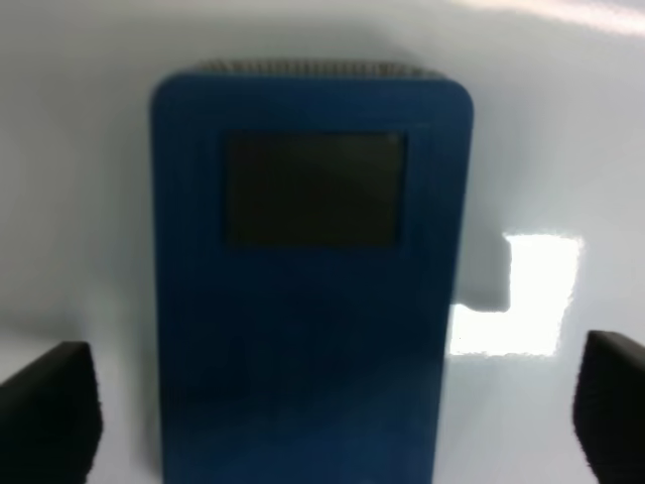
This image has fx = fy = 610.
Q: In the actual world, the eraser located at x=313, y=304 is how far from the point at x=129, y=169?
(A) 5 cm (B) 3 cm (C) 2 cm (D) 1 cm
A: A
Q: Please report the distance between the lens and the point at x=516, y=215.
(A) 7 cm (B) 27 cm (C) 13 cm
A: C
Q: Quick one: depth of the eraser located at x=313, y=304?
(A) 5 cm (B) 23 cm (C) 48 cm (D) 11 cm
A: D
Q: dist the point at x=516, y=215 to the point at x=83, y=229?
(A) 4 cm (B) 1 cm (C) 2 cm (D) 9 cm
A: D
Q: Tell me the distance from the viewpoint to the point at x=83, y=229.
(A) 25 cm (B) 12 cm (C) 106 cm (D) 52 cm
A: B
Q: Where along the depth axis is the point at x=53, y=309, counting from the camera?
(A) 23 cm (B) 44 cm (C) 12 cm
A: C
